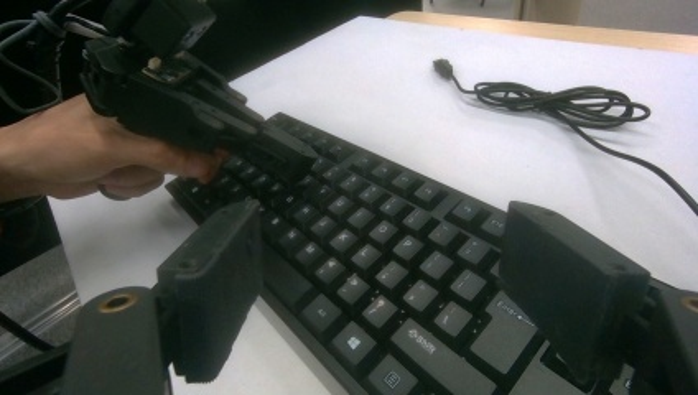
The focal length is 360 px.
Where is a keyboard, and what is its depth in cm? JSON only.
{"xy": [384, 292], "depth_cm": 18.4}
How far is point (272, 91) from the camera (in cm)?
43.5
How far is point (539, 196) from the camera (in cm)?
23.3
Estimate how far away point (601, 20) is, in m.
1.835
